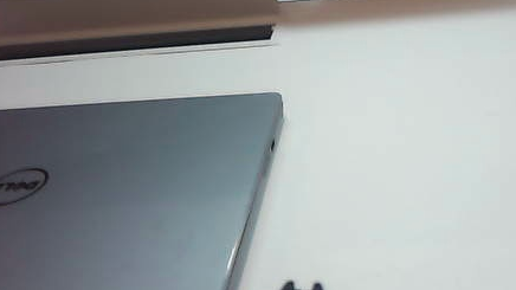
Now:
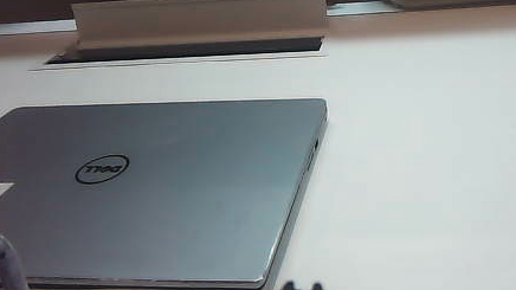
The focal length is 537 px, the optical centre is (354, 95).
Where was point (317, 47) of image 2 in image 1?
[268, 36]
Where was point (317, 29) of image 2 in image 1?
[267, 16]
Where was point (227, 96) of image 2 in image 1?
[167, 93]
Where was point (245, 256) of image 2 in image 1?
[192, 287]
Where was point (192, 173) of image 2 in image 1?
[125, 186]
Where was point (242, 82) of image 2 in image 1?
[184, 77]
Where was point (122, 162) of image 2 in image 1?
[39, 177]
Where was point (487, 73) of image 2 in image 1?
[454, 59]
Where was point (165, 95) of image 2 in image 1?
[94, 94]
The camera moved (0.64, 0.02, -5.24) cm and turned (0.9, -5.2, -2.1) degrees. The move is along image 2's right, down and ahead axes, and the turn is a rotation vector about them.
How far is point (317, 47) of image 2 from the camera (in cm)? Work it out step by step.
In image 1: (268, 36)
Lens distortion: small
Without the rotation = (268, 36) rotated by (-0.9, 5.2, 2.1) degrees = (320, 43)
Disparity in y = 43 - 47 = -4 px, too small to triangulate
Depth by eye ≈ 68.1 cm
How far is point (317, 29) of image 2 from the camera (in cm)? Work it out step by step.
In image 1: (267, 16)
Lens distortion: small
Without the rotation = (267, 16) rotated by (-0.9, 5.2, 2.1) degrees = (319, 23)
Disparity in y = 23 - 29 = -6 px, too small to triangulate
Depth by eye ≈ 74.7 cm
